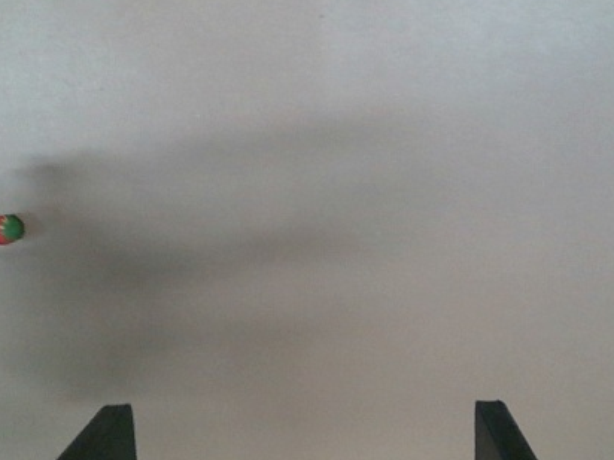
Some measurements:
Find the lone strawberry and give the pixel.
5,230
